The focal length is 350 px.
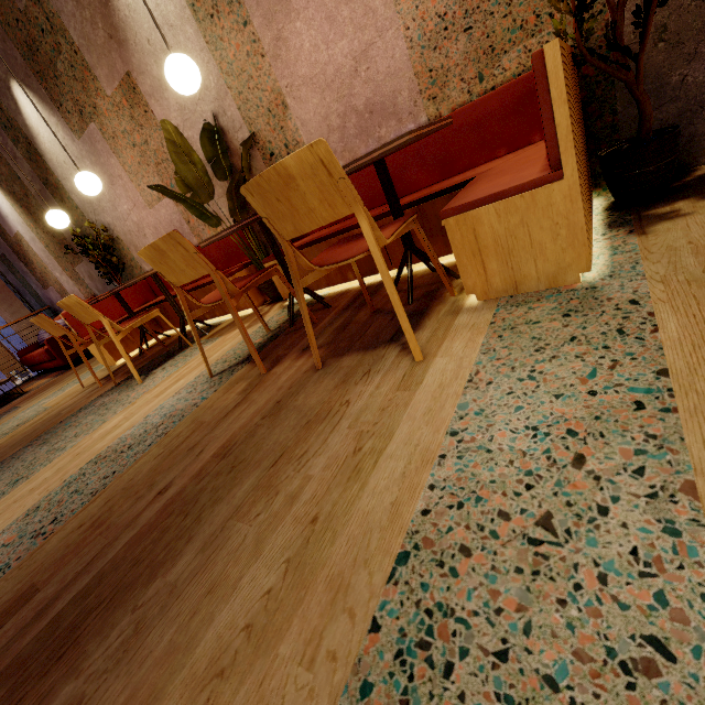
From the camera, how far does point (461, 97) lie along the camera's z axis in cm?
224

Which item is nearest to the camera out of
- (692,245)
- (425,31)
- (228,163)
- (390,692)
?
(390,692)

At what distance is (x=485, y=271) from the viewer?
1.55 m

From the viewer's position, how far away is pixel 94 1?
3.07 metres

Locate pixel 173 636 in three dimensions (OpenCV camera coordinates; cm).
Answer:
(-41, 65, 81)

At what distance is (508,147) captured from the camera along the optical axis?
2.18m

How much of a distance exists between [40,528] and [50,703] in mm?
1004

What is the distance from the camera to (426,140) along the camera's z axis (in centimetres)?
237

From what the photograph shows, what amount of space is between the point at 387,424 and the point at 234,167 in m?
3.23

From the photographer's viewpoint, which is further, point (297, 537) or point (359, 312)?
point (359, 312)

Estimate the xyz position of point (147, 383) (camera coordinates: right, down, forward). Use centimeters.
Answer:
(-170, 26, 292)

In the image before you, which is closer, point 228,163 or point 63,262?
point 228,163

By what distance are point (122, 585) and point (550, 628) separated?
43.7 inches

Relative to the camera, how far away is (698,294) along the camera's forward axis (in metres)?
1.05

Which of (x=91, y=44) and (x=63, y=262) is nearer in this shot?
(x=91, y=44)

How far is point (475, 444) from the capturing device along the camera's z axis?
0.92 m

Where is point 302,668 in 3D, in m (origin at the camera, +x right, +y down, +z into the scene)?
(-0.09, 0.58, 0.65)

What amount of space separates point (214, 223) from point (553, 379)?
10.5 feet

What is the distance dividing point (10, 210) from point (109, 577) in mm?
7802

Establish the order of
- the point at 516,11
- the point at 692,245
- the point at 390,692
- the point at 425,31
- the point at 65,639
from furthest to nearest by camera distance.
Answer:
the point at 425,31 → the point at 516,11 → the point at 692,245 → the point at 65,639 → the point at 390,692

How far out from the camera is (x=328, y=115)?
105 inches

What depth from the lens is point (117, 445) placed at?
2.00 m

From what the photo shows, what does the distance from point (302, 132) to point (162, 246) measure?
1.71m
